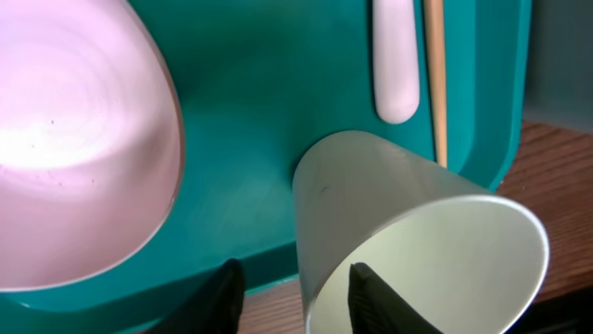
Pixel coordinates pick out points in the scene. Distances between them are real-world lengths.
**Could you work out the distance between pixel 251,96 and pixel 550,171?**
19.8 cm

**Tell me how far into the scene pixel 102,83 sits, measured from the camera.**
12.5 cm

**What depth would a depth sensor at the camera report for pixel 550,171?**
19.5 cm

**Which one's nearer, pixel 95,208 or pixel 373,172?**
pixel 373,172

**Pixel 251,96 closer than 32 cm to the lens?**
yes

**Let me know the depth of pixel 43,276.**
11.0 cm

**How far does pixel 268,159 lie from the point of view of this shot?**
15.5 cm

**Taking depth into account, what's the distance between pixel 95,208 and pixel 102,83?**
5.4 cm

